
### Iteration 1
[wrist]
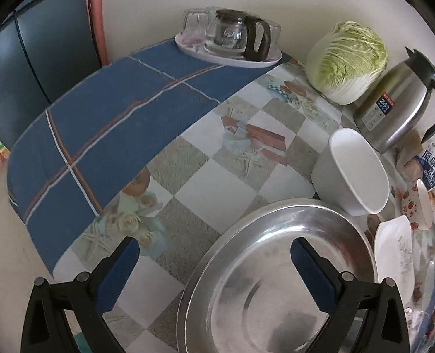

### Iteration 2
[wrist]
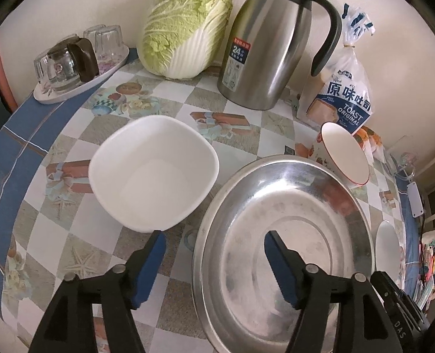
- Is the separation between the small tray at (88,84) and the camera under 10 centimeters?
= No
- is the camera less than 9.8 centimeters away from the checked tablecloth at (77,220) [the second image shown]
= No
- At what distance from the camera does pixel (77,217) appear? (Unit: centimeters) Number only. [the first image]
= 15.1
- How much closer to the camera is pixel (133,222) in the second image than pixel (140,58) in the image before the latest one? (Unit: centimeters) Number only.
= 18.4
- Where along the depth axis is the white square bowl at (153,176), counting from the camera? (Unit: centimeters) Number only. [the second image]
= 20.7
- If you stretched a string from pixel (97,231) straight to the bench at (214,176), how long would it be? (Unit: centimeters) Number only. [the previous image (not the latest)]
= 14.1
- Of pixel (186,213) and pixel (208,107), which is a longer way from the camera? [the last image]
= pixel (208,107)
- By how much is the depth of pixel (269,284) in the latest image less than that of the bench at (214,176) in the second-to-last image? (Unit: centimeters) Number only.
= 5.0
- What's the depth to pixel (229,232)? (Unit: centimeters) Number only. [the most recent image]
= 16.2
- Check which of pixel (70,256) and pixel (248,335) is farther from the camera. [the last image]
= pixel (70,256)
